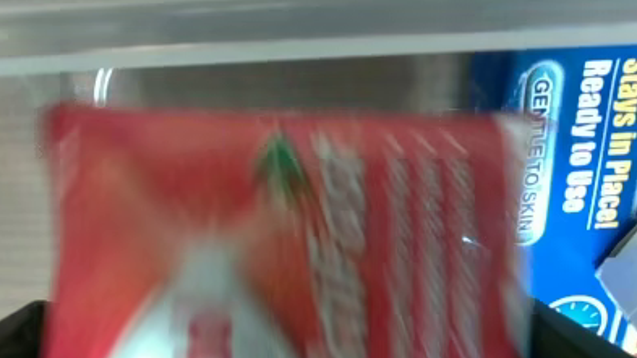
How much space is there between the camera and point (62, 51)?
0.133 m

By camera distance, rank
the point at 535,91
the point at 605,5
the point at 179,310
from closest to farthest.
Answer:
the point at 179,310 < the point at 535,91 < the point at 605,5

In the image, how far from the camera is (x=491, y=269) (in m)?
0.082

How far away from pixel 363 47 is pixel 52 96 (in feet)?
0.282

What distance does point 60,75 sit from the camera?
13.6 centimetres

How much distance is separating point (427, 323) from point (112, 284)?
0.151 ft

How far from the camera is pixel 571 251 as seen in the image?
135 millimetres

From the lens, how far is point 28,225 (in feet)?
0.507

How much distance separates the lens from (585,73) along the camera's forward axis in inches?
4.53

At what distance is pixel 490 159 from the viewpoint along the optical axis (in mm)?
83

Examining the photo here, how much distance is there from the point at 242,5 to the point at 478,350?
0.314 feet

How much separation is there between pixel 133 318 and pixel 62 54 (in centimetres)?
9.0

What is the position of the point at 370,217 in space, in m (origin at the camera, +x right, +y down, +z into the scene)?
(0.007, 0.006, 0.079)

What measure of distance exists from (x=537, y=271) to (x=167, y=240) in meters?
0.098

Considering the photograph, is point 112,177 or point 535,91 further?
point 535,91

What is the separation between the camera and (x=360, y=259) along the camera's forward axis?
79 mm

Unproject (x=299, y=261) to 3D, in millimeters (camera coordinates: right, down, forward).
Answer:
(-3, 12, 77)

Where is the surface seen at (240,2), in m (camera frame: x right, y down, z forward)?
(-0.020, -0.045, 0.131)

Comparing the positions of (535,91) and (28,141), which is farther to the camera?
(28,141)

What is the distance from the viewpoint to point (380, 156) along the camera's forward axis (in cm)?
8.0

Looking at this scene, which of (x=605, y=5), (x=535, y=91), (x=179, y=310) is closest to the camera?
(x=179, y=310)

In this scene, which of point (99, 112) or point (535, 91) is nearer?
point (99, 112)

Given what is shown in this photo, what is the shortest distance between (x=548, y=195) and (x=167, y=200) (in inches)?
3.59
